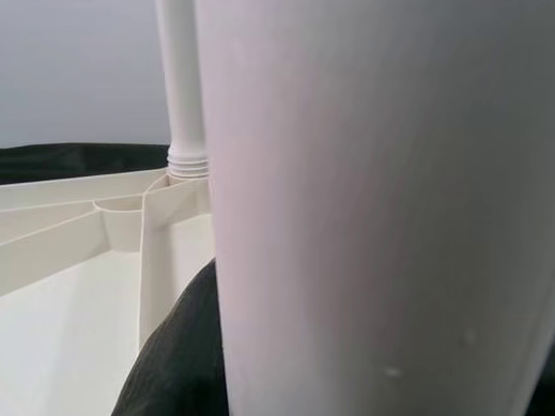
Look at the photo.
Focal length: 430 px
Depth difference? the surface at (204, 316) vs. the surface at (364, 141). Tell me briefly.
Estimated 2.3 centimetres.
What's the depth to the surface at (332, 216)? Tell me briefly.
The surface at (332, 216) sits about 4.8 centimetres away.
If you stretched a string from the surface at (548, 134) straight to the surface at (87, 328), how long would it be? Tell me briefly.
~25.9 centimetres
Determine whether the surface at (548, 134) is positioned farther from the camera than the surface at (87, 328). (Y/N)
N
